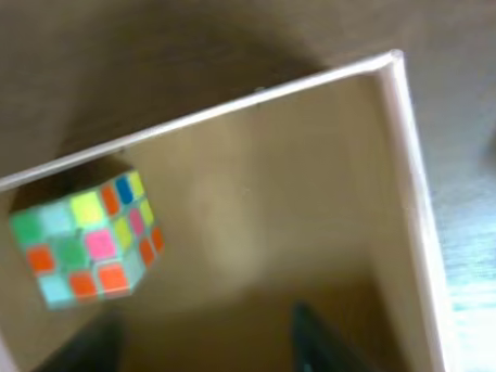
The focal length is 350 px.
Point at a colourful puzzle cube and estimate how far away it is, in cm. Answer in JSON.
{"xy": [89, 238], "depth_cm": 18.1}
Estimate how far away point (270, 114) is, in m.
0.203
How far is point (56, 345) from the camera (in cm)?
20.1
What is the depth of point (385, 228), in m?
0.210
